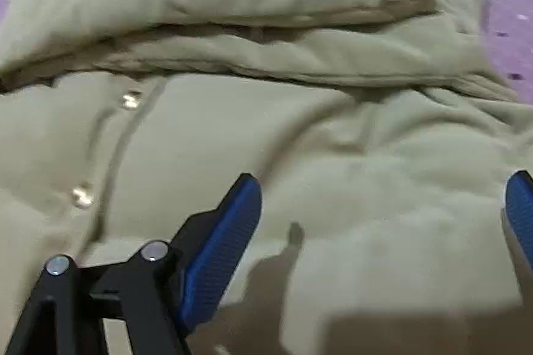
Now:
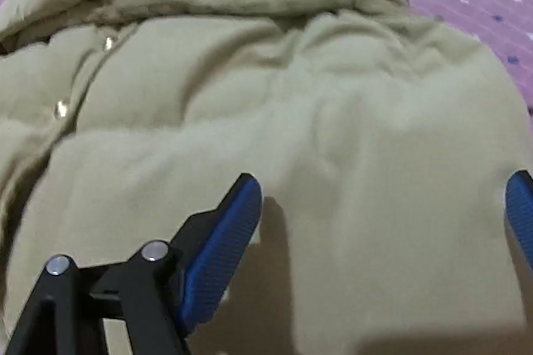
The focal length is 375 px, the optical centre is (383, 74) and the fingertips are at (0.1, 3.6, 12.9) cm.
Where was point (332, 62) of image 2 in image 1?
[431, 162]
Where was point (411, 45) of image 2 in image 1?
[514, 137]
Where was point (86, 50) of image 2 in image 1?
[103, 109]
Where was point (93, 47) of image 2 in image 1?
[111, 105]
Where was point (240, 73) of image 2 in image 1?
[313, 164]
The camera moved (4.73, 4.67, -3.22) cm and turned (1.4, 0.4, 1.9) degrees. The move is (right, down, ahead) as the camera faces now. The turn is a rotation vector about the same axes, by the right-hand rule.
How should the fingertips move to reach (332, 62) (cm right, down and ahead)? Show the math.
In image 1: (431, 162)
Lens distortion: small
Without the rotation = (431, 162) rotated by (-1.4, -0.4, -1.9) degrees = (432, 170)
Shift in y = 170 - 62 = 108 px
Pixels from centre = 170 - 74 = 96 px
Depth = (focal length · move down - pixels from centre · move ahead) / shift = (375 · 4.67 - 96 · (-3.22)) / 108 = (1751.25 - (-309.12)) / 108 = 2060.37 / 108 = 19.1 cm
Right of the camera = (x - centre x) · depth / focal length = (332 - 383) · 19.1 / 375 = -2.6 cm
Down from the camera = (y - centre y) · depth / focal length = (62 - 74) · 19.1 / 375 = -0.6 cm
From the fingertips = (right, down, depth) - fingertips = (-2.6, -0.6, 19.1) - (0.1, 3.6, 12.9) = (-2.7, -4.2, 6.2) cm
Would the fingertips close on that exact spot? no
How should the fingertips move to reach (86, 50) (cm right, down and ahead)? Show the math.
In image 1: (103, 109)
Lens distortion: too large to triangulate
Depth ≈ 20.1 cm
Right of the camera ≈ -20.9 cm
Down from the camera ≈ -1.7 cm
From the fingertips = (right, down, depth) - fingertips = (-20.9, -1.7, 20.1) - (0.1, 3.6, 12.9) = (-21.0, -5.3, 7.2) cm
Would the fingertips close on that exact spot? no
